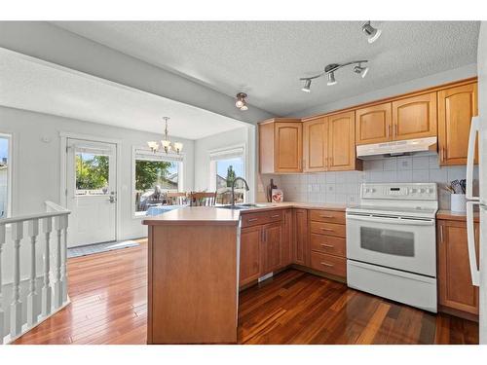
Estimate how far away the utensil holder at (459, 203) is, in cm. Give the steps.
Edges: (458, 193), (458, 213)
Real span: about 18.8 cm
Apparent span = 213 - 193 = 20 px
Focal length: about 230 px
Distance from the camera = focal length * real span / apparent span = 230 * 18.8 / 20 = 216.2 cm
